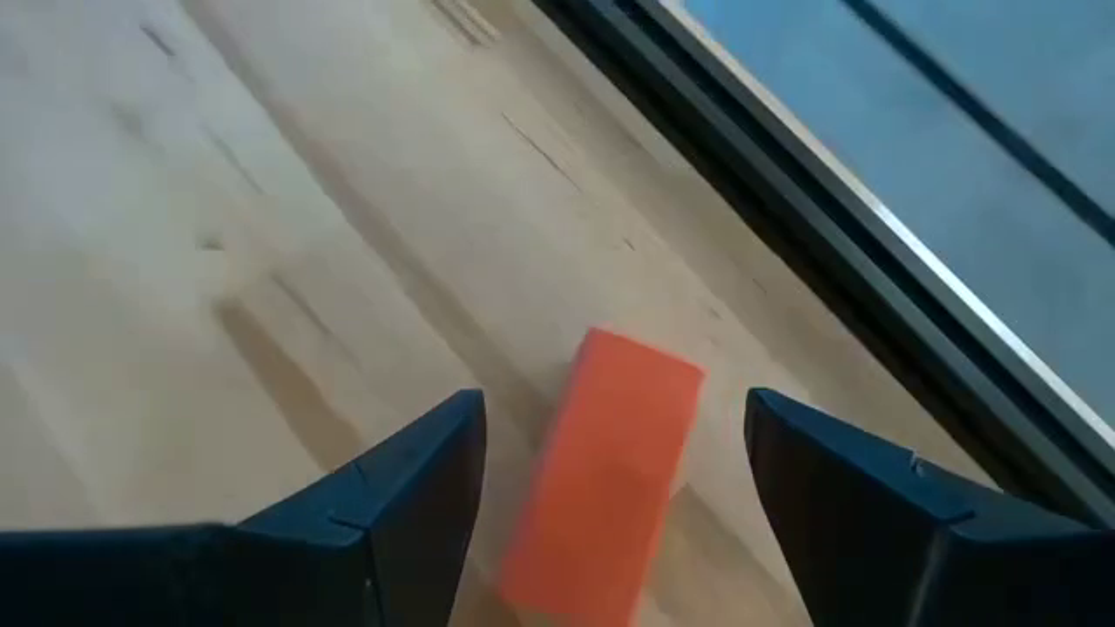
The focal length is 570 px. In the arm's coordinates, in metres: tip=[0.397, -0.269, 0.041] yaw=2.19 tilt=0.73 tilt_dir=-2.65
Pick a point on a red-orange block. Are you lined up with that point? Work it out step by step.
Red-orange block: at (610, 462)
Going straight down, the gripper lands at: (609, 425)
Gap right in the image ≈ 0.000 m
Gap up in the image ≈ -0.009 m
Image right, in the arm's axes = (cos(yaw), sin(yaw)) = (cos(2.19), sin(2.19)) = (-0.580, 0.814)
Image up, in the arm's axes = (-sin(yaw), cos(yaw)) = (-0.814, -0.580)
Move = gap right × image right + gap up × image up = 0.000 × (-0.580, 0.814) + (-0.009) × (-0.814, -0.580) = (0.007, 0.005) m
New position = tip + move = (0.397, -0.269) + (0.007, 0.005) = (0.404, -0.264) m
Length of the move = √(0.007² + 0.005²) = 0.009 m
Lined up (within 0.02 m)? 0.009 < 0.02, so yes
